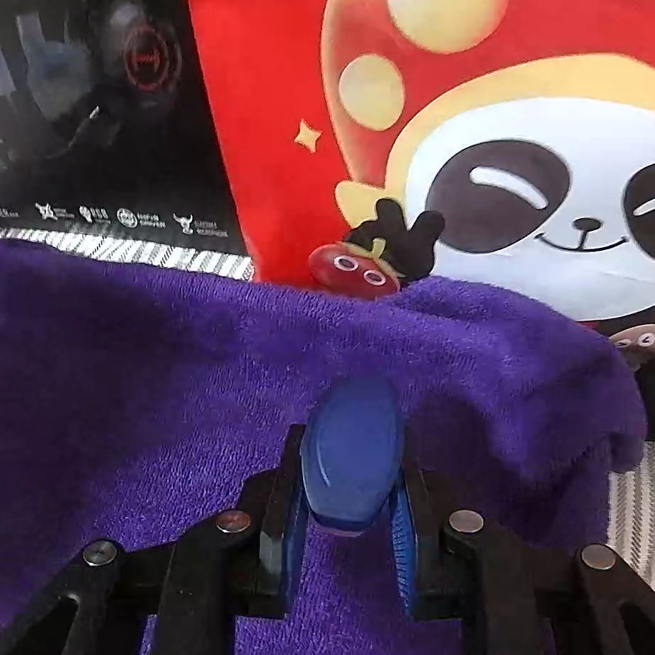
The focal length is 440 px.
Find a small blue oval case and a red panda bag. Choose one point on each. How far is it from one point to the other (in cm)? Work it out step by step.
Small blue oval case: pixel (354, 432), depth ≈ 9.1 cm
Red panda bag: pixel (637, 73), depth ≈ 7.2 cm
Gap in the image plane ≈ 10.4 cm
Depth gap = 9.1 - 7.2 = 1.9 cm
Distance = √(gap in the image plane² + depth gap²) = √(10.4² + 1.9²) = 10.6 cm
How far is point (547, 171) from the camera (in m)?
0.10
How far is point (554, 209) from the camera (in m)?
0.11
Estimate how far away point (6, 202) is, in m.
0.19
